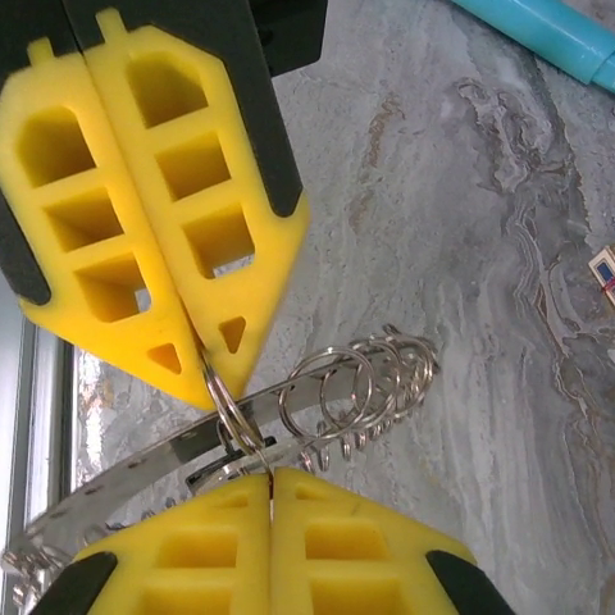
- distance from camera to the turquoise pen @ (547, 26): 34.6cm.
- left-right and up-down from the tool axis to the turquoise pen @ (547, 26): 19.7cm to the right, then 10.3cm up.
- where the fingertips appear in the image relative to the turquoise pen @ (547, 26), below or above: Below.
